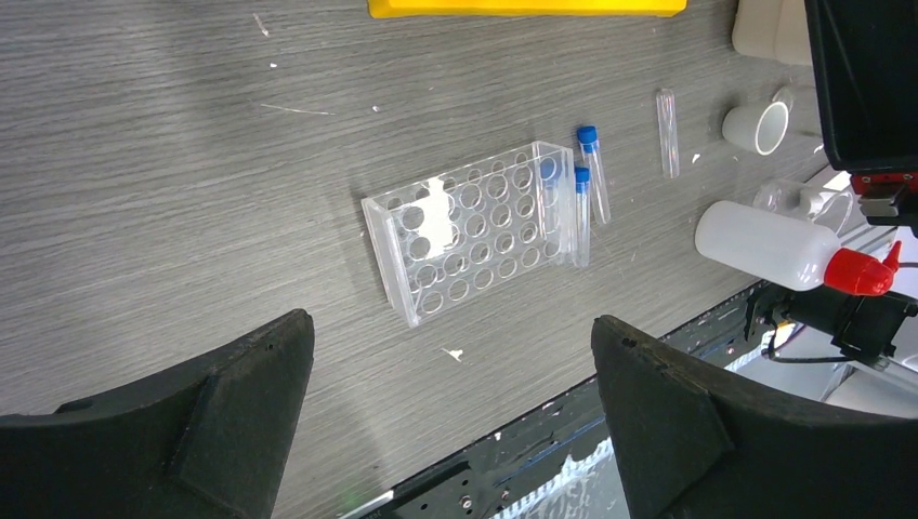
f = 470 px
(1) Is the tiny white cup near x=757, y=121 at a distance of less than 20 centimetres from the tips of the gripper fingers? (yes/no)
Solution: no
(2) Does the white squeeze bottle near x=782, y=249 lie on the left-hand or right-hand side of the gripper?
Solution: My answer: right.
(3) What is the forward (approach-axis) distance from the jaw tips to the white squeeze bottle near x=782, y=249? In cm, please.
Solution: The white squeeze bottle near x=782, y=249: 18.2 centimetres.
